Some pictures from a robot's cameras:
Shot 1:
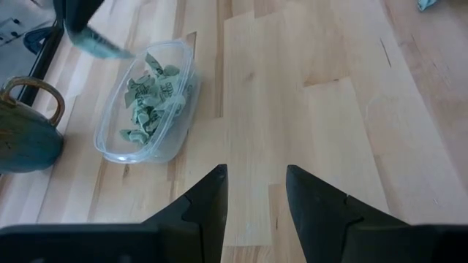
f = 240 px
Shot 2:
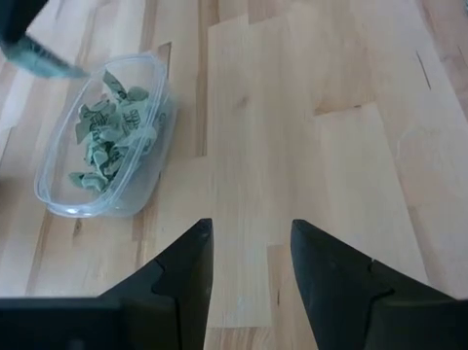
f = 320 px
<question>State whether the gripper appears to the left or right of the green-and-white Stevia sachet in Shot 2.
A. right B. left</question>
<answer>A</answer>
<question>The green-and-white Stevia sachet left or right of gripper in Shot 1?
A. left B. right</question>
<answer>A</answer>
